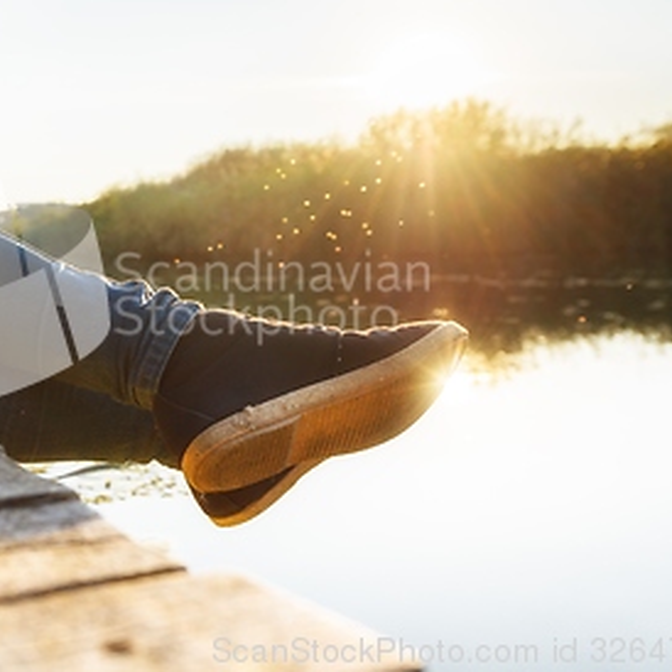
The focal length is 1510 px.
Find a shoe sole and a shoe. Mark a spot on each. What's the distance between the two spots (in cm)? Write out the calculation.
Shoe sole: pixel (324, 418), depth ≈ 120.9 cm
Shoe: pixel (293, 396), depth ≈ 119.2 cm
Gap across the image ≈ 3.4 cm
Depth gap = 120.9 − 119.2 = 1.7 cm
Straight-line distance = √(gap across the image² + depth gap²) = √(3.4² + 1.7²) = 3.8 cm
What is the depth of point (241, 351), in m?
1.225
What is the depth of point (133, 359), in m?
1.213
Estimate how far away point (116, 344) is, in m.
1.213
